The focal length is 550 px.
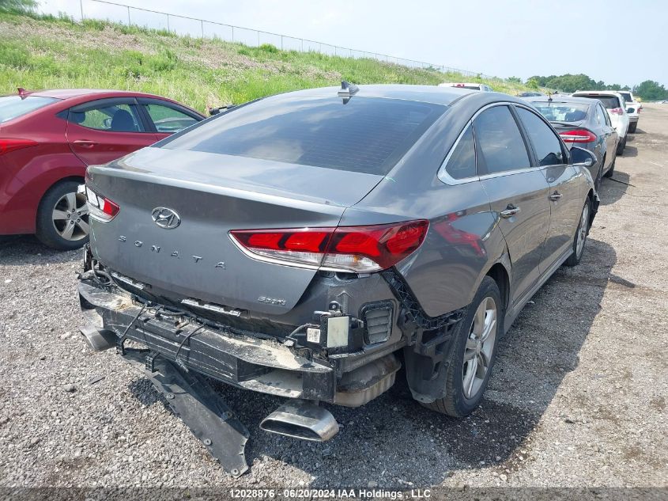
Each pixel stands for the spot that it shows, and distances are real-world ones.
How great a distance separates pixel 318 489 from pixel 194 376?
0.89 m

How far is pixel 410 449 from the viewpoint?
2797 mm

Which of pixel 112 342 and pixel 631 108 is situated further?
pixel 631 108

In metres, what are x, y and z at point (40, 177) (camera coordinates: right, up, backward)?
(-2.84, 0.71, -5.32)

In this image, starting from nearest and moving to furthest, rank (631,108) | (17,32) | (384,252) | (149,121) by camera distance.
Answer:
(384,252) < (149,121) < (631,108) < (17,32)

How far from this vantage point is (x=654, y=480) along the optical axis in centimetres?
261

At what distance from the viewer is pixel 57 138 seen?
5480 mm

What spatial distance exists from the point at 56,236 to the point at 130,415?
3206 mm

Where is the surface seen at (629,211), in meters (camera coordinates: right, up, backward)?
(4.78, 0.63, -8.88)

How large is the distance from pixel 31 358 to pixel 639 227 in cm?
770

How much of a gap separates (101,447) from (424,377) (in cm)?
165

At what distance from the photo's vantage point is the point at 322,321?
2150mm

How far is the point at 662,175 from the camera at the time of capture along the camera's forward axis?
12.9 m

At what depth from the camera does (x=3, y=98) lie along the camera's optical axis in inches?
240

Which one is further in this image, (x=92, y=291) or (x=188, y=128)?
(x=188, y=128)

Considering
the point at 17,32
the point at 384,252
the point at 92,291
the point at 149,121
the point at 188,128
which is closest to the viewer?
the point at 384,252

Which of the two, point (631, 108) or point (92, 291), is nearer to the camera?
point (92, 291)

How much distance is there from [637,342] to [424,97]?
2.53m

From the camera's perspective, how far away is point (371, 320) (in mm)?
2260

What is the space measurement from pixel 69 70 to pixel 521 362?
65.1 feet

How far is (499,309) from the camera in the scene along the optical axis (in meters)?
3.23

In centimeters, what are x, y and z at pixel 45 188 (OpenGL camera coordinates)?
(-283, 61, -539)

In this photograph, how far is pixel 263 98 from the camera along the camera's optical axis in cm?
379
